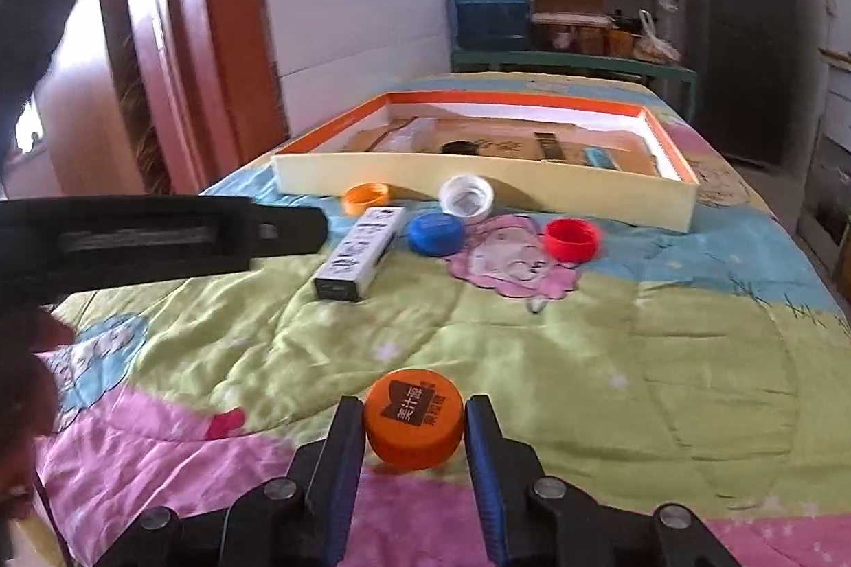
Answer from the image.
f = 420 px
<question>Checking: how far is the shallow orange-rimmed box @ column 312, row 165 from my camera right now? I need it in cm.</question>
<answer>The depth is 28.8 centimetres.</answer>
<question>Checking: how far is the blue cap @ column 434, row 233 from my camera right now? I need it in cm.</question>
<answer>The depth is 22.1 centimetres.</answer>
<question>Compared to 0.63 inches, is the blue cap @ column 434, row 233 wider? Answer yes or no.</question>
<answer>yes</answer>
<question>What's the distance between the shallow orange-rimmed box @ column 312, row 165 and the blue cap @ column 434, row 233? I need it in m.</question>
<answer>That's roughly 0.125 metres.</answer>
